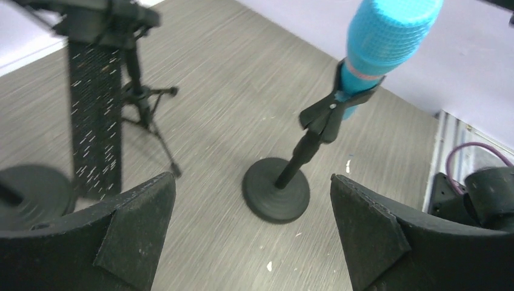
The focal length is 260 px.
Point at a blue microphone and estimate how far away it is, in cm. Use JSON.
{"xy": [391, 23], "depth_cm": 13.8}
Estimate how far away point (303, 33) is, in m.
0.676
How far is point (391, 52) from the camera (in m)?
0.155
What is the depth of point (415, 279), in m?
0.070
